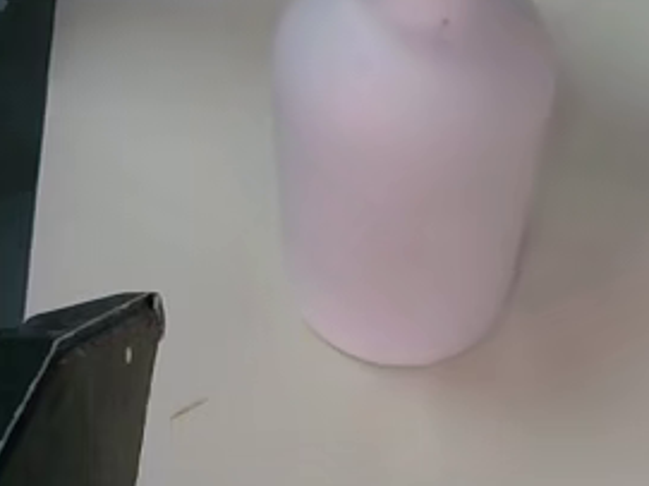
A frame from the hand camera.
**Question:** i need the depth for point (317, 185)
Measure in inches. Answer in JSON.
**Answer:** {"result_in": 10.1}

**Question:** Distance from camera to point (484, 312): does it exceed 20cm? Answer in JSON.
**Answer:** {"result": true}

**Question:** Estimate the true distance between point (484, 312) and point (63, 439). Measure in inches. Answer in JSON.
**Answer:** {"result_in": 9.1}

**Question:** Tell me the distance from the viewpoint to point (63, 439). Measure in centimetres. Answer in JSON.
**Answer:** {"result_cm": 7.5}

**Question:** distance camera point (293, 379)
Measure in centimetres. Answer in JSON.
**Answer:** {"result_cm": 30.4}

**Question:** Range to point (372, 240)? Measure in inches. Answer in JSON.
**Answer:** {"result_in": 10.0}

